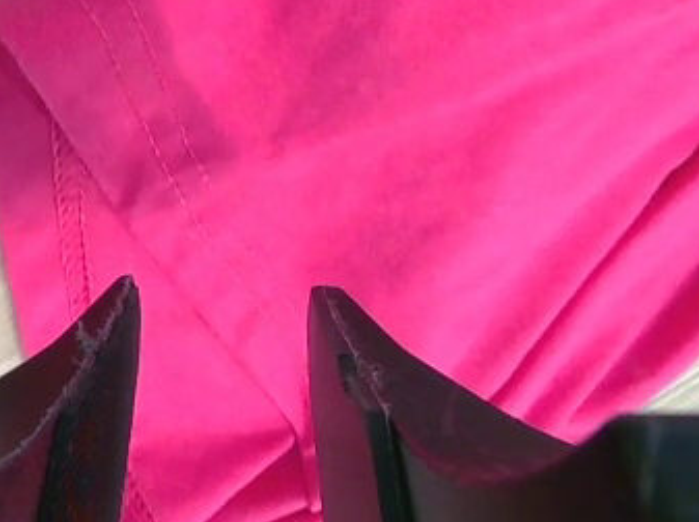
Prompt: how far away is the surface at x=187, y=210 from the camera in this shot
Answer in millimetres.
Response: 169 millimetres.

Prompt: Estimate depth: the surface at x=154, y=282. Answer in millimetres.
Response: 182 millimetres.

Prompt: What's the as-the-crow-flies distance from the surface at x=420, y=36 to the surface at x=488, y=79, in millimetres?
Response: 19 millimetres.

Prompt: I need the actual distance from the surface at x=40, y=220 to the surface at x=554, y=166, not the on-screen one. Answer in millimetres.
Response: 119 millimetres.

